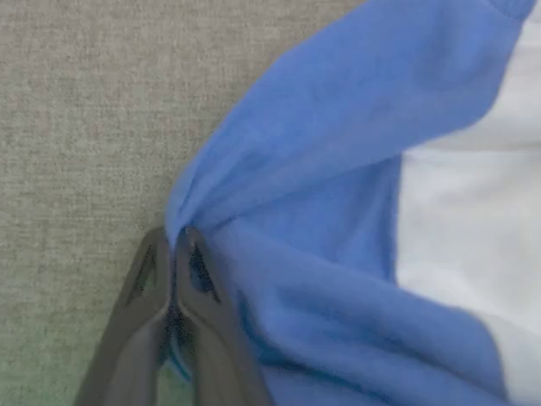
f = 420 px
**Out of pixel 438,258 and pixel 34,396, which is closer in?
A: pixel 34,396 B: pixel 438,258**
A

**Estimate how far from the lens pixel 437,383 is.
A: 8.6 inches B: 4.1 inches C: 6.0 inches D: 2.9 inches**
B

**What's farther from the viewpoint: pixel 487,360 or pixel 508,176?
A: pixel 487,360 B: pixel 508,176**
B

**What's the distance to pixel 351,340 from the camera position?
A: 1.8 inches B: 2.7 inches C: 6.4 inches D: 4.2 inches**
D

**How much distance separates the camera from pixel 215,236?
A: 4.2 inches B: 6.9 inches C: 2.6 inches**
A

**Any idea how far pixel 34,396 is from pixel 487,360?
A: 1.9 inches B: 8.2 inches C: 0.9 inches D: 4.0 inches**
D

